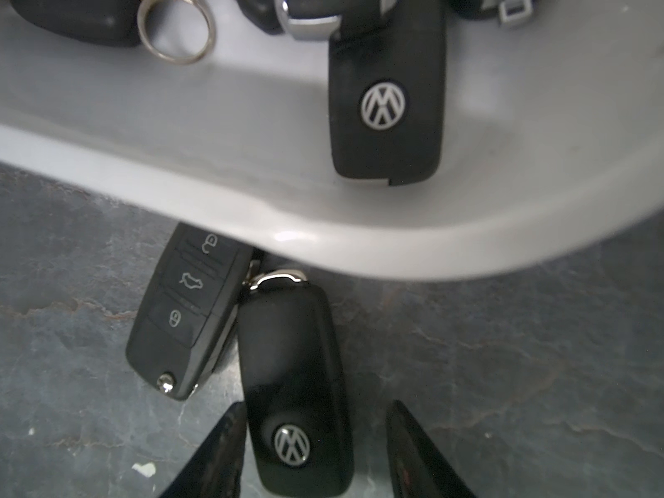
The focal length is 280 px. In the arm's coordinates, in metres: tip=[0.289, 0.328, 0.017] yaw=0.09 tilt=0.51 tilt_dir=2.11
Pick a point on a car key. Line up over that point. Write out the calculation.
Car key: pixel (294, 388)
Where the gripper would land: (319, 407)
Gap right in the picture ≈ -0.007 m
Gap up in the picture ≈ 0.009 m
Picture right, in the arm's axes = (cos(yaw), sin(yaw)) = (cos(0.09), sin(0.09)) = (0.996, 0.090)
Picture up, in the arm's axes = (-sin(yaw), cos(yaw)) = (-0.090, 0.996)
Move = gap right × picture right + gap up × picture up = -0.007 × (0.996, 0.090) + 0.009 × (-0.090, 0.996) = (-0.008, 0.008) m
Target = tip + move = (0.289, 0.328) + (-0.008, 0.008) = (0.281, 0.336) m
Distance to move = √((-0.008)² + 0.008²) = 0.011 m
Lined up before moving (within 0.02 m)? 0.011 < 0.02, so yes
